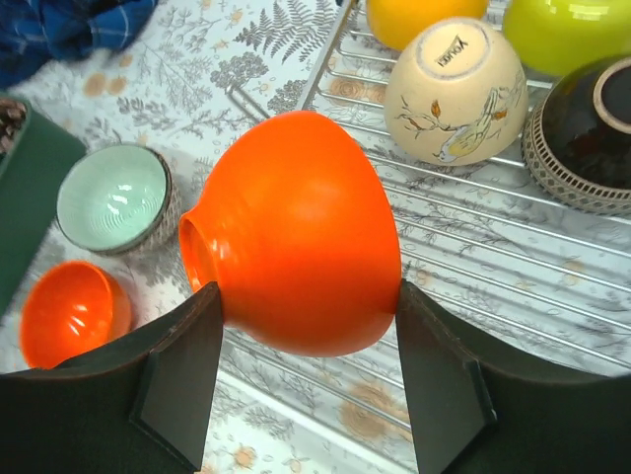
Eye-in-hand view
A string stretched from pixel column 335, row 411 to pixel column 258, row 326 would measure 22.4 centimeters.
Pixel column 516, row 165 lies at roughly 33.5 centimeters from the camera.
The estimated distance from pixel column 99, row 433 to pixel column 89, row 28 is 60.6 centimeters.
